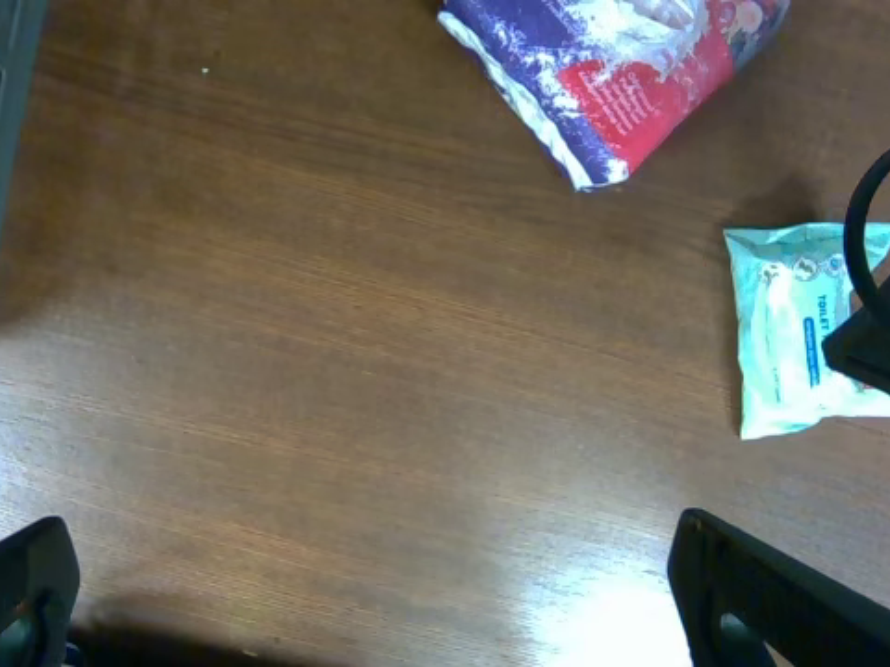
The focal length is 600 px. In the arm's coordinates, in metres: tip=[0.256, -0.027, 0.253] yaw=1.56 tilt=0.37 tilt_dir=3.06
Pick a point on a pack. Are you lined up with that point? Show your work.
Pack: pixel (794, 334)
Spot straight below the gripper: (363, 354)
Error right in the picture ≈ 0.241 m
Error up in the picture ≈ 0.018 m
Picture right, in the arm's axes = (cos(yaw), sin(yaw)) = (cos(1.56), sin(1.56)) = (0.011, 1.000)
Picture up, in the arm's axes = (-sin(yaw), cos(yaw)) = (-1.000, 0.011)
Move = error right × picture right + error up × picture up = 0.241 × (0.011, 1.000) + 0.018 × (-1.000, 0.011) = (-0.015, 0.241) m
Target = tip + move = (0.256, -0.027) + (-0.015, 0.241) = (0.241, 0.214) m
Length of the move = √((-0.015)² + 0.241²) = 0.241 m
Lined up (within 0.02 m)? 0.241 ≥ 0.02, so no
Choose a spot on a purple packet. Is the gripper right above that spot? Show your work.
Purple packet: pixel (620, 75)
Spot straight below the gripper: (363, 354)
Error right in the picture ≈ 0.120 m
Error up in the picture ≈ 0.144 m
Picture right, in the arm's axes = (cos(yaw), sin(yaw)) = (cos(1.56), sin(1.56)) = (0.011, 1.000)
Picture up, in the arm's axes = (-sin(yaw), cos(yaw)) = (-1.000, 0.011)
Move = error right × picture right + error up × picture up = 0.120 × (0.011, 1.000) + 0.144 × (-1.000, 0.011) = (-0.143, 0.122) m
Target = tip + move = (0.256, -0.027) + (-0.143, 0.122) = (0.113, 0.095) m
Length of the move = √((-0.143)² + 0.122²) = 0.188 m
Lined up (within 0.02 m)? 0.188 ≥ 0.02, so no
